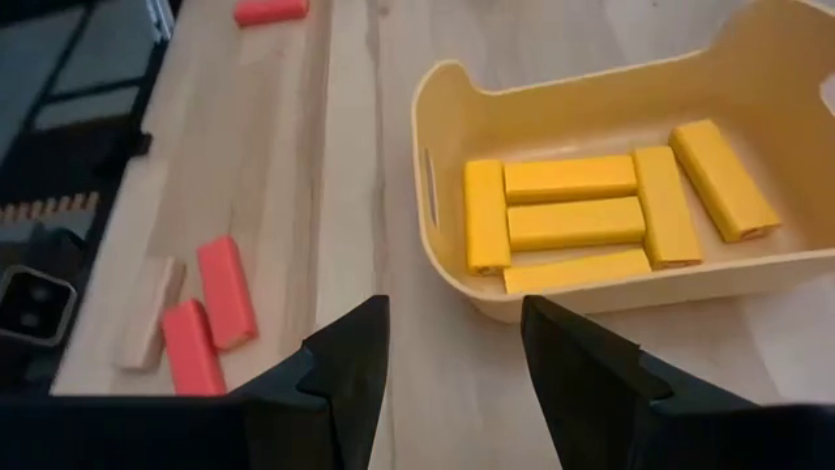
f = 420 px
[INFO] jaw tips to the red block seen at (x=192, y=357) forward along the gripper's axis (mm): 113
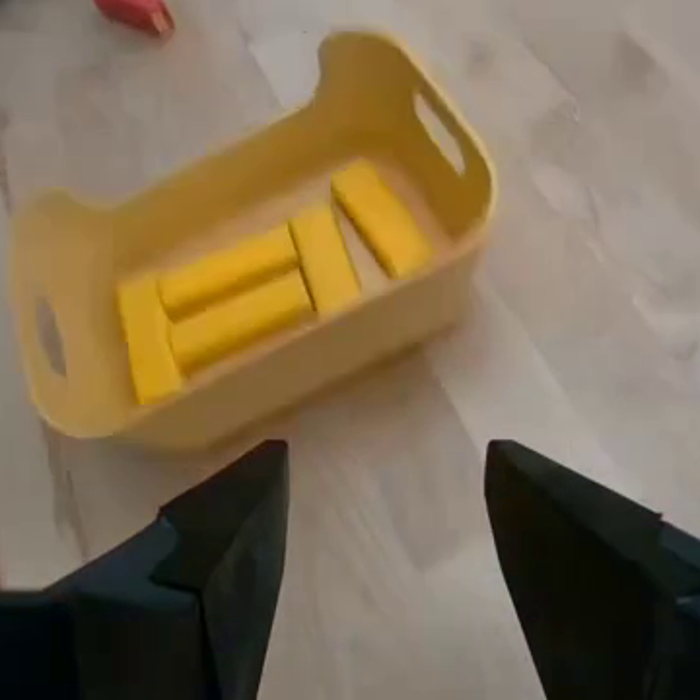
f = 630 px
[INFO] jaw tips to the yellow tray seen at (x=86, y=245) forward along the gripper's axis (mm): 223
